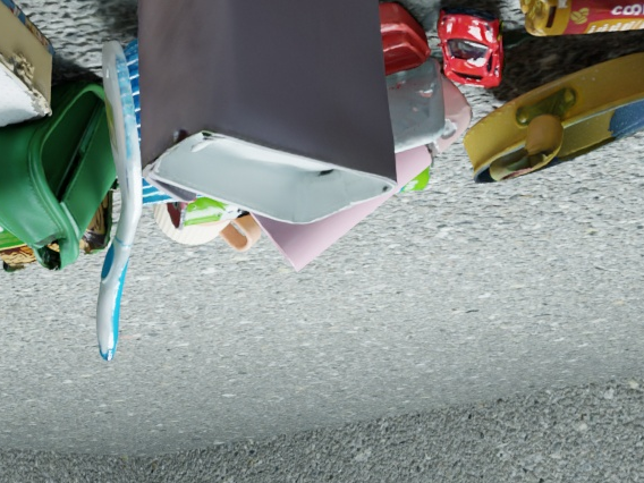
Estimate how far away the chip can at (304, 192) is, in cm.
92.4
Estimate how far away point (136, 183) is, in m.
0.788
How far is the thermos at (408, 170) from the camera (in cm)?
86.0
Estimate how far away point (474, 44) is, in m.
0.788
